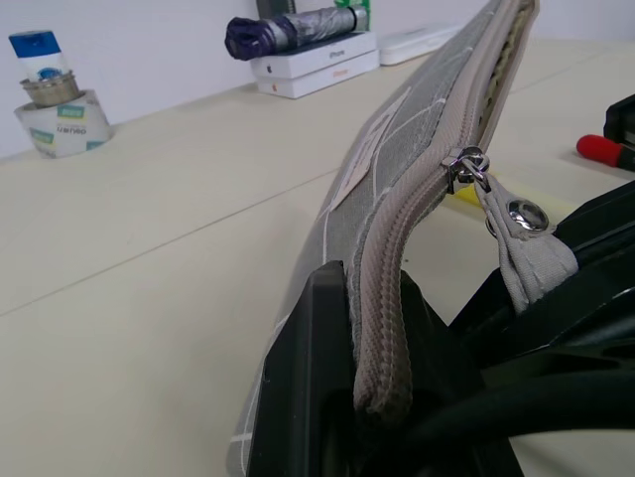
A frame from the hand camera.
The z-distance from the camera to point (441,152) is 8.3cm.
The range offset of point (184,108) beyond point (415,173) is 48.1cm.
The camera sees point (197,280) at a depth of 23.5cm.
The distance between the lens and point (599,323) is 6.5cm.
